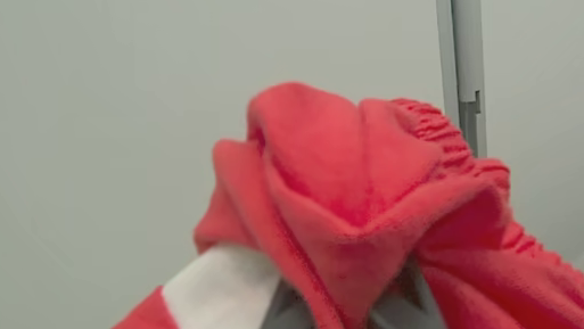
[request] i need the depth for the spot at pixel column 562, row 129
Measure in centimetres. Tell me briefly.
[reply] 88.2 cm or so.
[request] i need the depth for the spot at pixel column 403, row 89
Measure in centimetres. Tell me briefly.
[reply] 73.4 cm or so.
[request] i need the depth for the spot at pixel column 151, row 123
Measure in centimetres. Tell me briefly.
[reply] 61.3 cm or so.
[request] i need the depth for the spot at pixel column 49, row 66
Measure in centimetres. Tell me briefly.
[reply] 56.5 cm or so.
